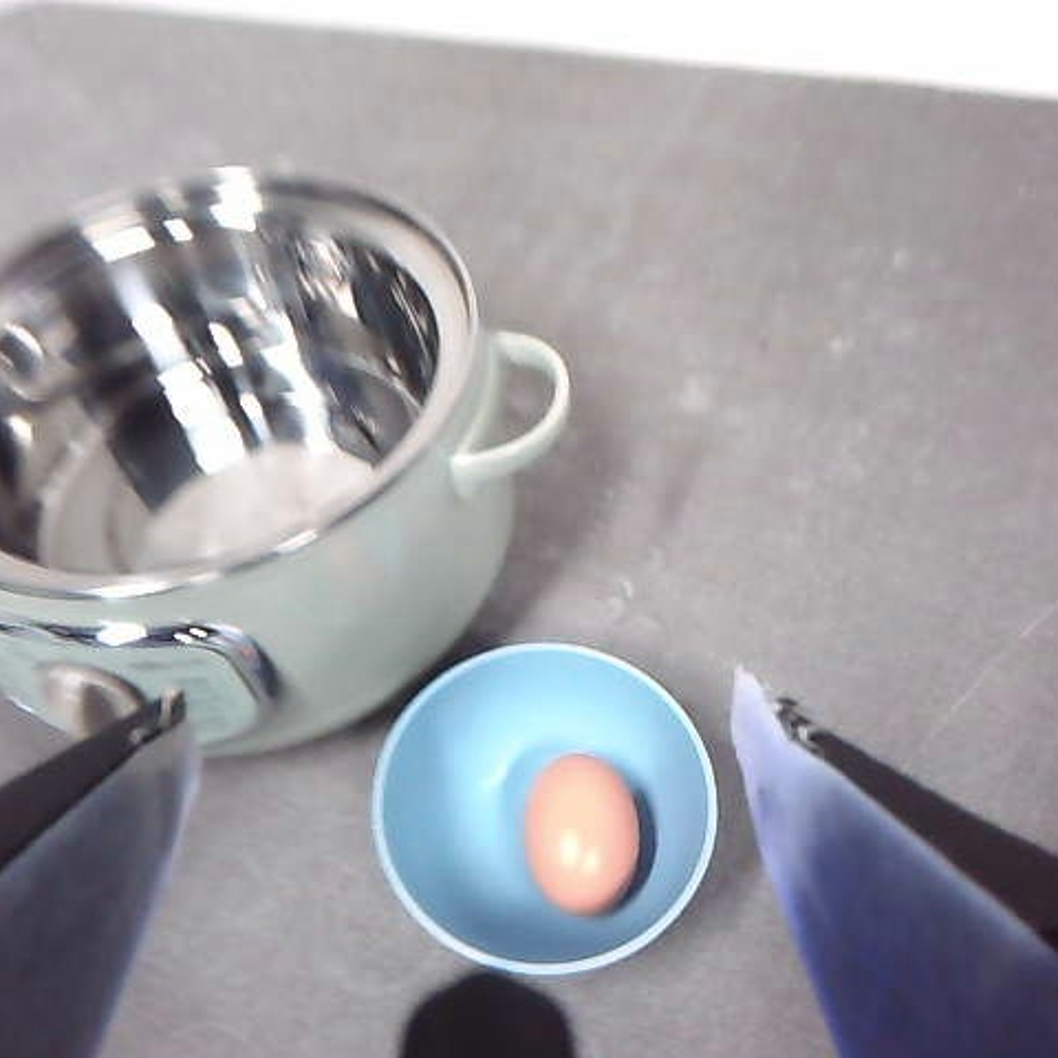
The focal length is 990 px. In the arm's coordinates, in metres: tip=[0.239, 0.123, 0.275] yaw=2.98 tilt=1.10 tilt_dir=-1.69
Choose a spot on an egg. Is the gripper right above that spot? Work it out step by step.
Egg: pixel (583, 832)
Where the gripper would land: below the image
Offset right in the image ≈ 0.024 m
Offset up in the image ≈ 0.085 m
Image right, in the arm's axes = (cos(yaw), sin(yaw)) = (cos(2.98), sin(2.98)) = (-0.987, 0.161)
Image up, in the arm's axes = (-sin(yaw), cos(yaw)) = (-0.161, -0.987)
Move = offset right · image right + offset up · image up = 0.024 · (-0.987, 0.161) + 0.085 · (-0.161, -0.987) = (-0.037, -0.080) m
Goal = tip + move = (0.239, 0.123) + (-0.037, -0.080) = (0.202, 0.043) m
Length of the move = √((-0.037)² + (-0.080)²) = 0.088 m
Lined up (within 0.02 m)? 0.088 ≥ 0.02, so no
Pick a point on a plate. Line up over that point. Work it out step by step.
Plate: pixel (455, 816)
Where the gripper would land: below the image
Offset right in the image ≈ -0.024 m
Offset up in the image ≈ 0.103 m
Image right, in the arm's axes = (cos(yaw), sin(yaw)) = (cos(2.98), sin(2.98)) = (-0.987, 0.161)
Image up, in the arm's axes = (-sin(yaw), cos(yaw)) = (-0.161, -0.987)
Move = offset right · image right + offset up · image up = -0.024 · (-0.987, 0.161) + 0.103 · (-0.161, -0.987) = (0.007, -0.106) m
Goal = tip + move = (0.239, 0.123) + (0.007, -0.106) = (0.246, 0.017) m
Length of the move = √(0.007² + (-0.106)²) = 0.106 m
Lined up already (within 0.02 m)? 0.106 ≥ 0.02, so no
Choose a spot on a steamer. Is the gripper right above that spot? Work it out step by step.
Steamer: pixel (190, 441)
Where the gripper would land: below the image
Offset right in the image ≈ -0.153 m
Offset up in the image ≈ 0.285 m
Image right, in the arm's axes = (cos(yaw), sin(yaw)) = (cos(2.98), sin(2.98)) = (-0.987, 0.161)
Image up, in the arm's axes = (-sin(yaw), cos(yaw)) = (-0.161, -0.987)
Move = offset right · image right + offset up · image up = -0.153 · (-0.987, 0.161) + 0.285 · (-0.161, -0.987) = (0.105, -0.306) m
Goal = tip + move = (0.239, 0.123) + (0.105, -0.306) = (0.344, -0.183) m
Length of the move = √(0.105² + (-0.306)²) = 0.324 m
Lined up (within 0.02 m)? 0.324 ≥ 0.02, so no
